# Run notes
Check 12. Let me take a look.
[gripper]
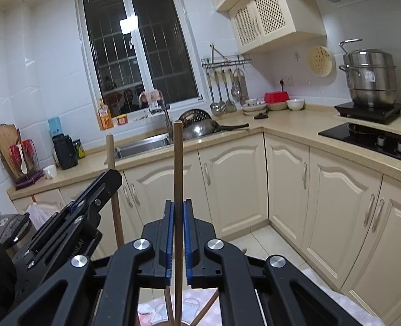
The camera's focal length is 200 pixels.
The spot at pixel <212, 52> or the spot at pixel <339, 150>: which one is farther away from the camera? The spot at pixel <212, 52> is further away.
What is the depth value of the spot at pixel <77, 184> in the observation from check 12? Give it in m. Looks like 0.98 m.
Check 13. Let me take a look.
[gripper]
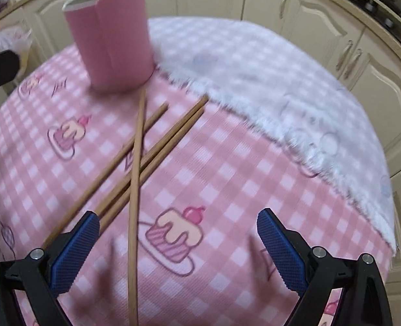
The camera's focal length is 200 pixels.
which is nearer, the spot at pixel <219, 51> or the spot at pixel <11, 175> The spot at pixel <11, 175> is closer to the camera.
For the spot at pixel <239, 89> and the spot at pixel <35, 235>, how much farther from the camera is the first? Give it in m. Close to 0.08 m.
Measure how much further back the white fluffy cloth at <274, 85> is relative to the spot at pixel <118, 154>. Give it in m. The white fluffy cloth at <274, 85> sits 0.05 m further back.
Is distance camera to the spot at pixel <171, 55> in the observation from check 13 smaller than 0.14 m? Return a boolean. false
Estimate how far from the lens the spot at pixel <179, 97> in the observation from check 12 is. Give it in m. Looks like 1.64 m.
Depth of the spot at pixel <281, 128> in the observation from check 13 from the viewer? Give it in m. Roughly 0.18 m from the viewpoint.
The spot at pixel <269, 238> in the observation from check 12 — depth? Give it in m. I'd estimate 1.32 m.
